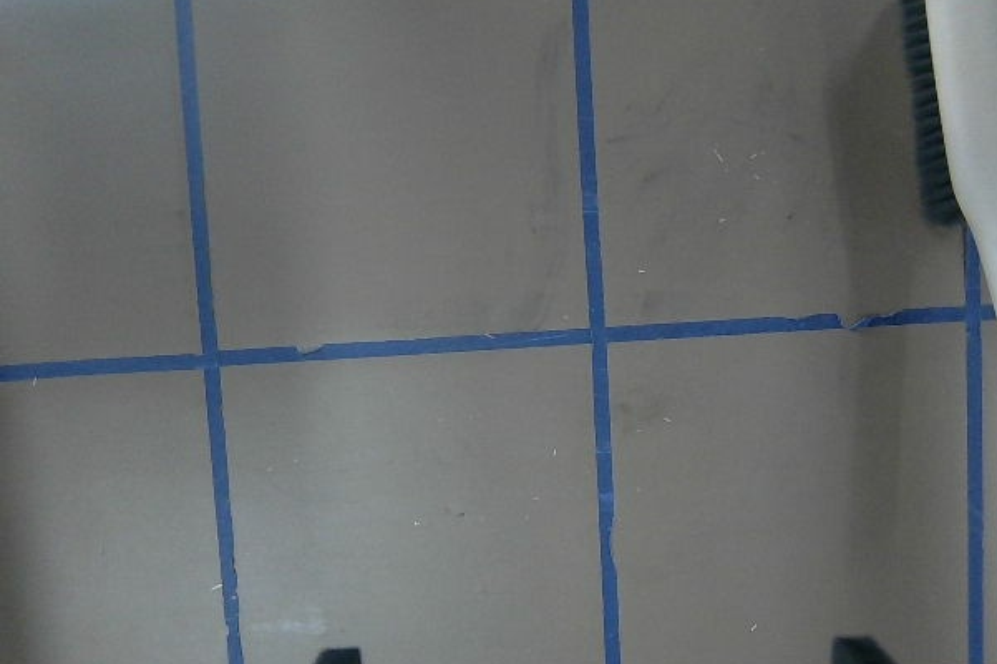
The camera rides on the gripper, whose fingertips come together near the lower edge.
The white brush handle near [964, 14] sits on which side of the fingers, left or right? Right
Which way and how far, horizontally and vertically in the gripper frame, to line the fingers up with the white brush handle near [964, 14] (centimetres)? Right 22.0 centimetres, up 23.1 centimetres
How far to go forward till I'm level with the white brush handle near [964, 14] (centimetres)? 28.5 centimetres
